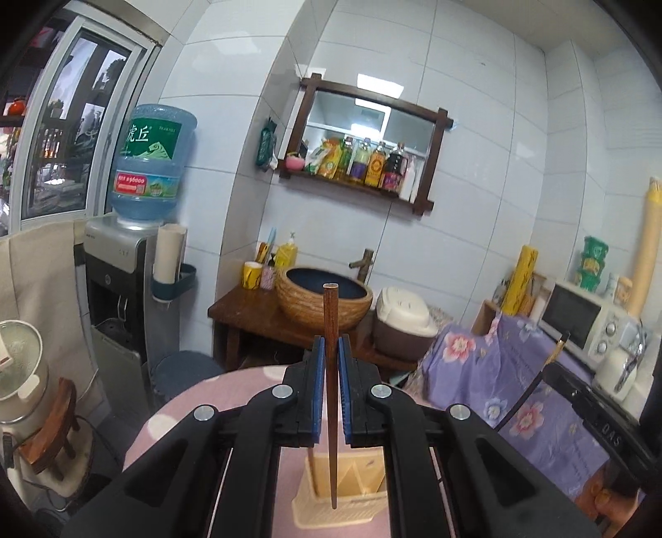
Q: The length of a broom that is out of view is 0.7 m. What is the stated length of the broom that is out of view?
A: The stated length of the broom is 0.7 m.
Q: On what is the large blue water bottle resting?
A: The large blue water bottle is resting on top of the water dispenser.
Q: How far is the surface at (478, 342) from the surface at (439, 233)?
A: 57.7 centimeters.
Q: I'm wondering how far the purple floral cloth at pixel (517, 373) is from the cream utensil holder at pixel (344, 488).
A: 96.1 centimeters.
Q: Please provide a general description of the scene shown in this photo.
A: The photo shows a tiled indoor room viewed from behind a black gripper that holds a slender brown stick upright. Household items are arranged around the room, including a washbasin, a wall mirror, a water dispenser and a microwave. A pink table surface lies beneath the gripper.
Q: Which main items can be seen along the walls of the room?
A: A water dispenser, a basin, a framed mirror, several bottles and a microwave can be seen.
